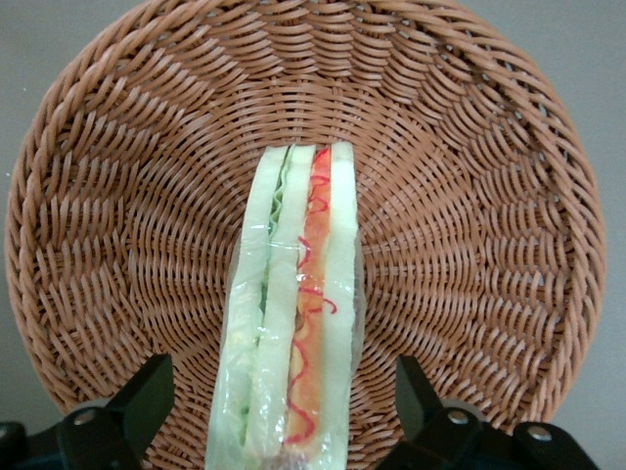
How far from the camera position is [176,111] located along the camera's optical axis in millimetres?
206

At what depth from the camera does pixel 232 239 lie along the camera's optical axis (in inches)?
8.84

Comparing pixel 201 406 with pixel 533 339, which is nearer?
pixel 533 339

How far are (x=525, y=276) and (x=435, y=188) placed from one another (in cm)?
6.7

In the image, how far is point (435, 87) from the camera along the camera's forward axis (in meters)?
0.184

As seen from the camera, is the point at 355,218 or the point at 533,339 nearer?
the point at 355,218

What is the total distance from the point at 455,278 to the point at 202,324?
15.7cm

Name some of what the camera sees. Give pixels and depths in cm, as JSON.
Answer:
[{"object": "basket", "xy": [469, 225], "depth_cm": 21.9}, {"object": "sandwich", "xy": [293, 323], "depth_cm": 14.3}]

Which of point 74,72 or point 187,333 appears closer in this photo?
point 74,72

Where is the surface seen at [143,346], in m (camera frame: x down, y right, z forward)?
(0.068, -0.110, 0.241)

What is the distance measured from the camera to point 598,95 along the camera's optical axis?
0.215 metres

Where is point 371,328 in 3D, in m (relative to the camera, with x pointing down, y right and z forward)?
(0.054, 0.034, 0.232)

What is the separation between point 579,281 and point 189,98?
0.215 metres

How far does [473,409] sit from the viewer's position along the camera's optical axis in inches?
8.26

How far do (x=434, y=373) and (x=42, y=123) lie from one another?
253mm

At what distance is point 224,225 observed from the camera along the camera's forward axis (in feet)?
0.729

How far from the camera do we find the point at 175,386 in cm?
24.6

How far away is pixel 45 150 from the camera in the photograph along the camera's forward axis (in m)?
0.175
